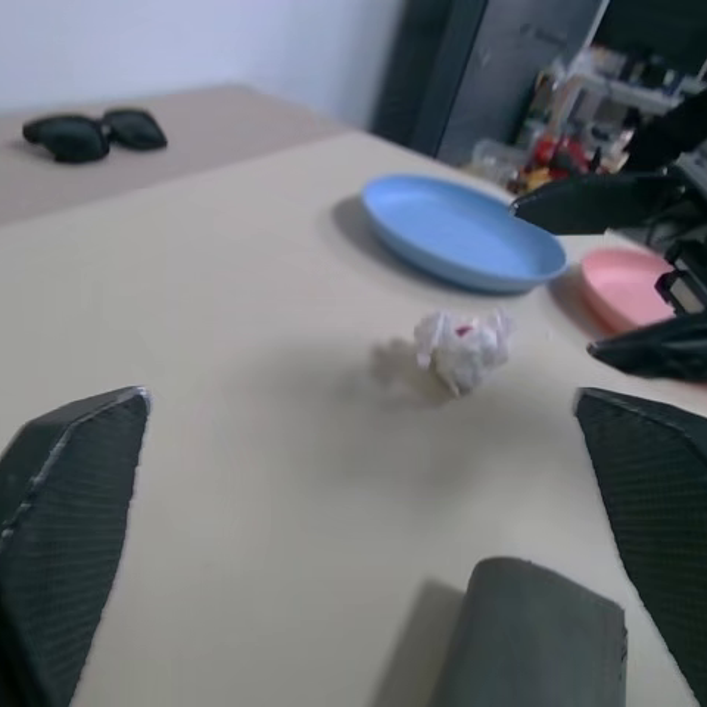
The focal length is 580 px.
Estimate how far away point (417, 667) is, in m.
0.21
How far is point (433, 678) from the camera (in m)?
0.21
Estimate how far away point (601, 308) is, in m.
0.47
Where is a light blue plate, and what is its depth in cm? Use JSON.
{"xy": [444, 227], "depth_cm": 55.0}
